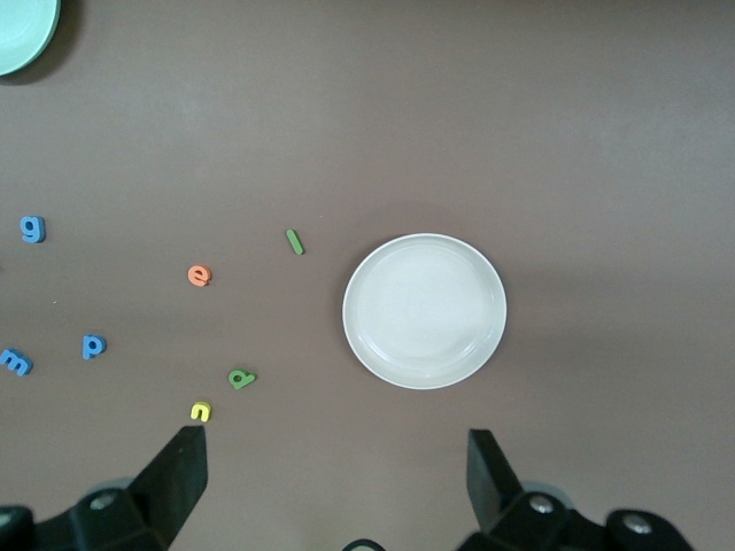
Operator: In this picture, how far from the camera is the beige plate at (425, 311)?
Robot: 56 cm.
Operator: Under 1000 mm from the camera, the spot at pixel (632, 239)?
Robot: Yes.
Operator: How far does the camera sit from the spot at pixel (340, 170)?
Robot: 53 cm.
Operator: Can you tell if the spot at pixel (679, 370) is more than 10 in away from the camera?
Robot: Yes.
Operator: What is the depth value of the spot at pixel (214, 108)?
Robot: 52 cm.
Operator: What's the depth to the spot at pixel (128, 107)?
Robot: 52 cm.
